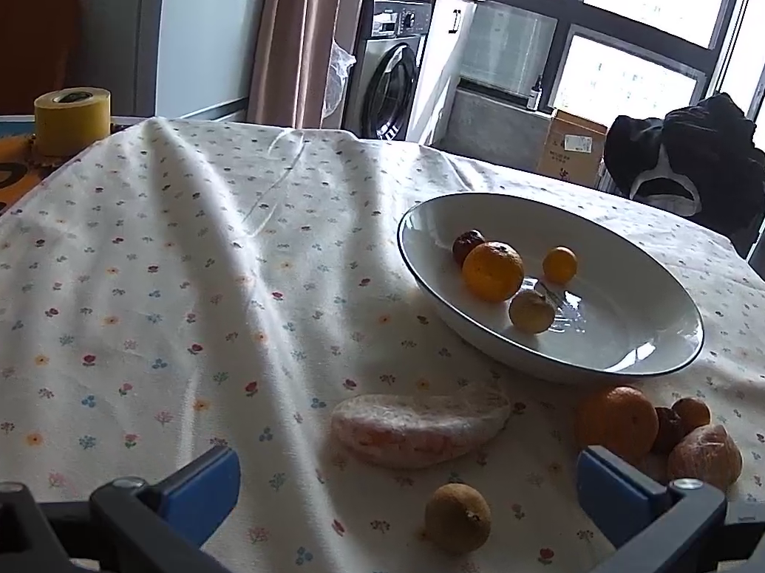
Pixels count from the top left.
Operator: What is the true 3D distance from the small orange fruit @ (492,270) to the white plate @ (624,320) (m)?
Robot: approx. 0.107 meters
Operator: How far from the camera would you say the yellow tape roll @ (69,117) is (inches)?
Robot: approx. 16.0 inches
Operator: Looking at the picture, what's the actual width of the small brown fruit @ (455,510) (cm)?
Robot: approx. 2.5 centimeters
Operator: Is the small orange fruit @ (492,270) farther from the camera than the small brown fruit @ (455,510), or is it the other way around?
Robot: the small orange fruit
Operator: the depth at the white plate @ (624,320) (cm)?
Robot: approx. 36.1 centimeters
